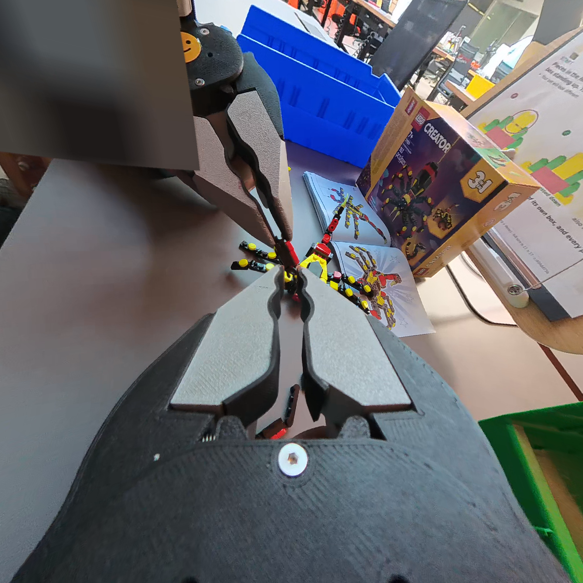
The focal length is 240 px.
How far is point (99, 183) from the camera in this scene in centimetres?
23.4

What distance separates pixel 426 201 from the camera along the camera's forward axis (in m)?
0.29

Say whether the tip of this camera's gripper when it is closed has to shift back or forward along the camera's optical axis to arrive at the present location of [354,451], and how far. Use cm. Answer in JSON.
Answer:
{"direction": "back", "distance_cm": 10.2}

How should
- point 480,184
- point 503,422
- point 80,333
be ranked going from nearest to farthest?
point 80,333, point 503,422, point 480,184

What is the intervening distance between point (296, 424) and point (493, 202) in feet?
0.86

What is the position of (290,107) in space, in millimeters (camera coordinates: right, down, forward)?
(-2, -280, 372)

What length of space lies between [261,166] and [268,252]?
0.12 metres

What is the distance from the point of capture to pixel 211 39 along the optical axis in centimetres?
16.3

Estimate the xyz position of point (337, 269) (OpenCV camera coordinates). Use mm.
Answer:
(53, -26, 285)

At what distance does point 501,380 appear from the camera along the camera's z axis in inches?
10.91

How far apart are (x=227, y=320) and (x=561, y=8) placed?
236.8cm

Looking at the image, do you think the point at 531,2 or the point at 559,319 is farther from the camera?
the point at 531,2

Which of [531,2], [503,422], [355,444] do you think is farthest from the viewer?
[531,2]

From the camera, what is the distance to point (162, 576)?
0.120 feet

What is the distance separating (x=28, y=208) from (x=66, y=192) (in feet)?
0.11

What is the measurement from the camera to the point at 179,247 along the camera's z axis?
22.7 cm

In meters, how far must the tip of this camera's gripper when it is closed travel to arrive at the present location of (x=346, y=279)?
0.12

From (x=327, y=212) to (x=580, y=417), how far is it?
28.5 cm

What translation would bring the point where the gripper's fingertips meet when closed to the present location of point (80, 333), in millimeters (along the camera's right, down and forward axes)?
(-140, 42, 10)

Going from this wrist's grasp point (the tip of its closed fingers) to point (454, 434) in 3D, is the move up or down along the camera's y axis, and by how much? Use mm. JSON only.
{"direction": "down", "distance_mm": 48}

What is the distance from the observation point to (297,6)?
14.940 feet

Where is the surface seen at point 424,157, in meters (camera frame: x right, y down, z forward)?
(0.155, -0.157, 0.286)

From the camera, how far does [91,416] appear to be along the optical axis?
142mm

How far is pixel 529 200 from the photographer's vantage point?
0.28m

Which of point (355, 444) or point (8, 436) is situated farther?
point (8, 436)

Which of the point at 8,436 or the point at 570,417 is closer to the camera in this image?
the point at 8,436
